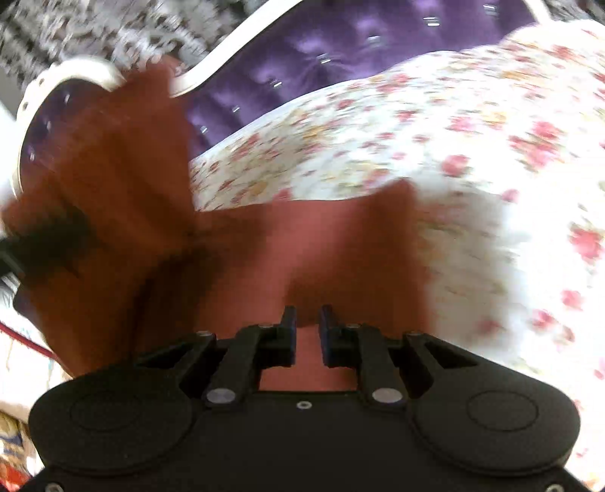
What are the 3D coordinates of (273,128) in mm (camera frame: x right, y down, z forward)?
(-51, -186, 408)

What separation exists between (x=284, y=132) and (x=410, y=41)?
241 mm

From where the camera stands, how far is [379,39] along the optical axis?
32.6 cm

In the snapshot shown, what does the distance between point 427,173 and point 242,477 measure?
211 millimetres

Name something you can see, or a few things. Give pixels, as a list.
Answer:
- pants [321,246]

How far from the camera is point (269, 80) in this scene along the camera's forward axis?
1.383 feet

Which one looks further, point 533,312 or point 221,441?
point 533,312

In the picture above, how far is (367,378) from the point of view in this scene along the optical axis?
63 mm

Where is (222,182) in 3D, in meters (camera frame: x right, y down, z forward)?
(-0.120, -0.095, 0.387)

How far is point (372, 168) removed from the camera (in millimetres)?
229

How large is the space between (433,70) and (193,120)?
0.47 metres

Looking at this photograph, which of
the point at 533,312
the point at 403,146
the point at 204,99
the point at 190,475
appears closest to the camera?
the point at 190,475

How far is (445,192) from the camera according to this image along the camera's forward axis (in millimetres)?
174

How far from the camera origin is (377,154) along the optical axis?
0.780 feet

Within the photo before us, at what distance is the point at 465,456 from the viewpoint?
0.03m

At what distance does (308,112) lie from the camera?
0.38m

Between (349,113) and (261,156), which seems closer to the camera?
(349,113)

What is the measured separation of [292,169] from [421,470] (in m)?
0.29
